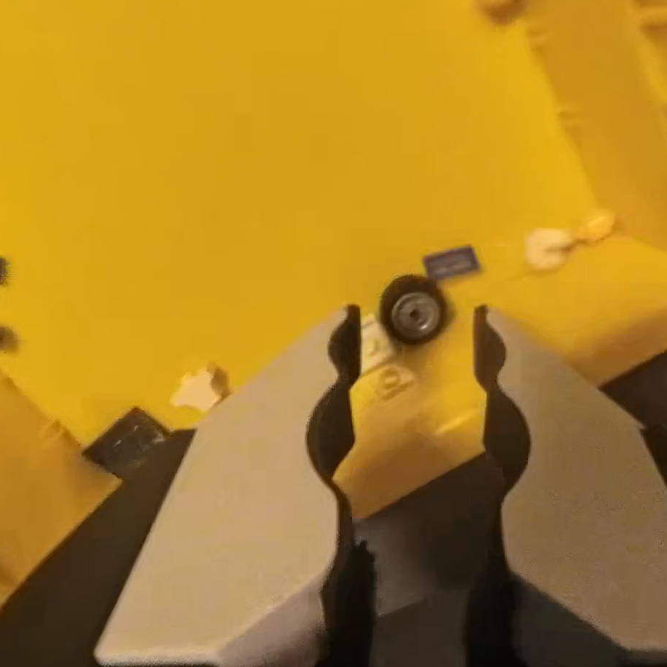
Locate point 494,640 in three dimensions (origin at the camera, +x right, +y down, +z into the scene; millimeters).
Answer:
(73, 137, 243)

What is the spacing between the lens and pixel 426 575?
0.237 meters

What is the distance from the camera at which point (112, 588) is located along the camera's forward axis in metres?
0.073

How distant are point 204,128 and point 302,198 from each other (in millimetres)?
31

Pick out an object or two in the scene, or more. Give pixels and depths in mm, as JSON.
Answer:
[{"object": "yellow bin", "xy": [181, 90], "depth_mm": 166}, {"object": "small wheel", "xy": [412, 308], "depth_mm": 179}]

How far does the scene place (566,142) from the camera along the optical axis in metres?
0.167

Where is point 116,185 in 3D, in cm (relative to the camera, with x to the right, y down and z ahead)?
(-5.6, -3.9, 17.5)

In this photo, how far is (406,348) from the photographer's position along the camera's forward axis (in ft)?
0.630

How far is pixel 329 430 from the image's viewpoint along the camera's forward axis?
0.101 metres

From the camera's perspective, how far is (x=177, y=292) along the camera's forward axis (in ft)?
0.613

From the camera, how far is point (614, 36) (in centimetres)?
12.2

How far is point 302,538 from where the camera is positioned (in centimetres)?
7.6
